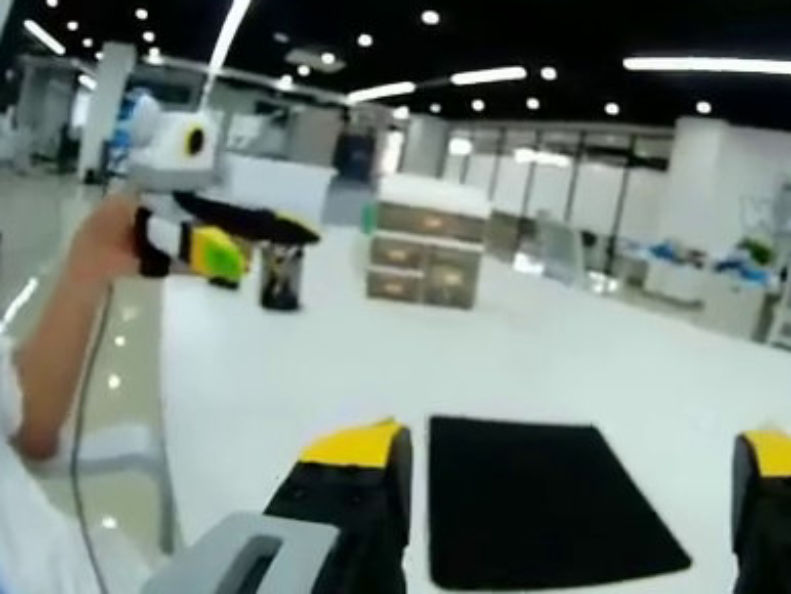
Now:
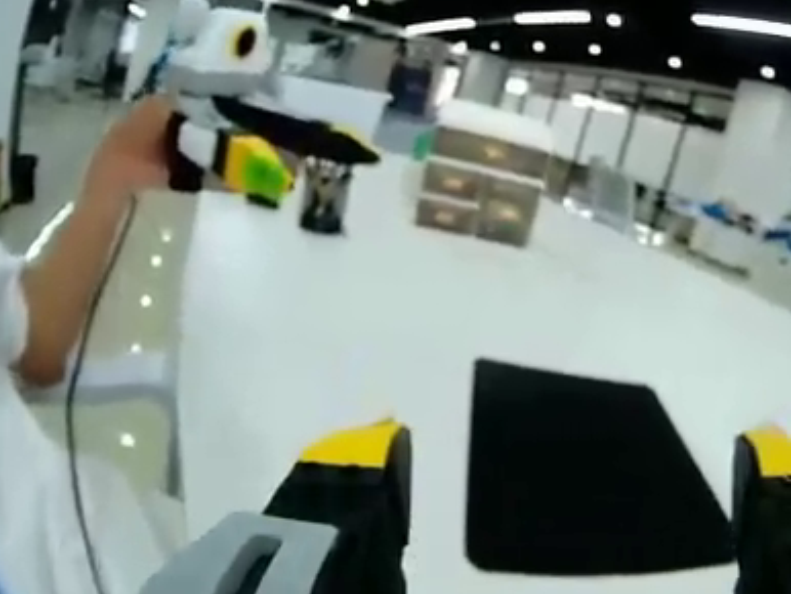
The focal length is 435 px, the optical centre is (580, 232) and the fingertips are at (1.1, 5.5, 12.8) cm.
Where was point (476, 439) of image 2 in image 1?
[433, 484]
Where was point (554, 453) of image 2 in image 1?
[506, 491]
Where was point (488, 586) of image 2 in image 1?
out of view
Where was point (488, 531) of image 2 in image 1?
[450, 559]
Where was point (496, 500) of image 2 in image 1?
[456, 533]
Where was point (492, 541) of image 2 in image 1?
[456, 567]
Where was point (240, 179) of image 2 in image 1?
[203, 264]
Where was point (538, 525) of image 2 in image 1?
[495, 552]
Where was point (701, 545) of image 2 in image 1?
[651, 559]
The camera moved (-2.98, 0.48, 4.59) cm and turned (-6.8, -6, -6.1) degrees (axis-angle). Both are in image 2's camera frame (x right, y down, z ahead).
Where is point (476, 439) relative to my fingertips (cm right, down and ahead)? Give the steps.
In image 1: (433, 484)
Lens distortion: too large to triangulate
Depth ≈ 30.7 cm
Right of the camera ≈ -8.1 cm
Down from the camera ≈ 16.2 cm
From the fingertips = (right, down, depth) - fingertips = (-8.1, 16.2, 30.7) - (1.1, 5.5, 12.8) = (-9.2, 10.7, 17.9) cm
Between the fingers? no
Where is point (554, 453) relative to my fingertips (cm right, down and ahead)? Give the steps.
In image 1: (506, 491)
Lens distortion: too large to triangulate
Depth ≈ 31.8 cm
Right of the camera ≈ -2.1 cm
Down from the camera ≈ 17.8 cm
From the fingertips = (right, down, depth) - fingertips = (-2.1, 17.8, 31.8) - (1.1, 5.5, 12.8) = (-3.2, 12.3, 19.0) cm
Between the fingers? no
